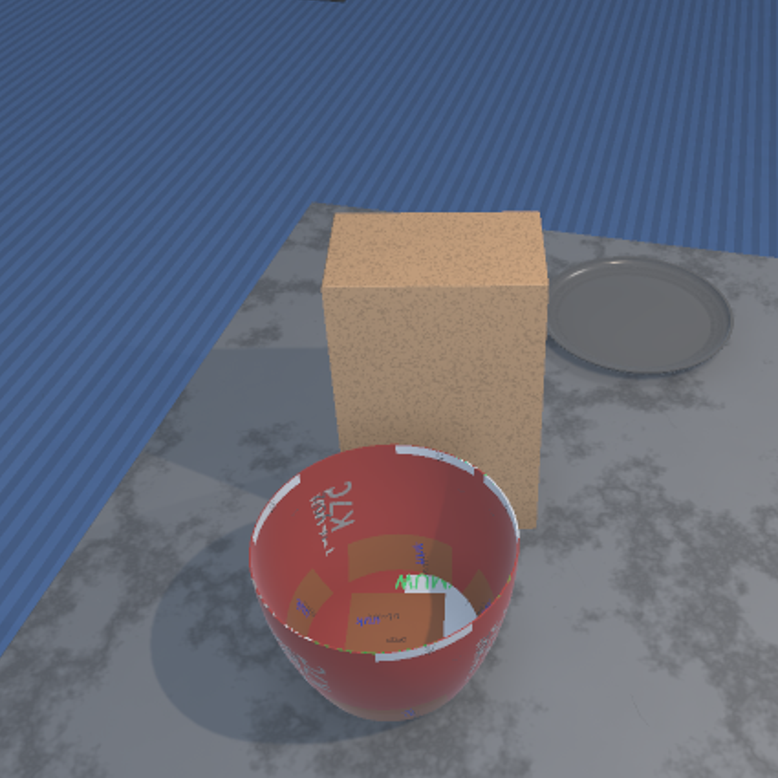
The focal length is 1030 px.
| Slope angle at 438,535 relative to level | 74° |
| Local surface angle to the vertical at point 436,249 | 90° |
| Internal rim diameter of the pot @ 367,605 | 16.4cm |
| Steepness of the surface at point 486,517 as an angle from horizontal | 81° |
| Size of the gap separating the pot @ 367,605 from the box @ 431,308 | 1.7cm |
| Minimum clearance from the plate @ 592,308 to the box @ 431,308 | 11.2cm |
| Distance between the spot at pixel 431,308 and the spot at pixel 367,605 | 22.4cm |
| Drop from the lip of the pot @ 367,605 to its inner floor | 10.4cm |
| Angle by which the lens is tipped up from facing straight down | 49° |
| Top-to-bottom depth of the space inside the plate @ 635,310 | 1.0cm |
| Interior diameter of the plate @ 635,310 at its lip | 17.9cm |
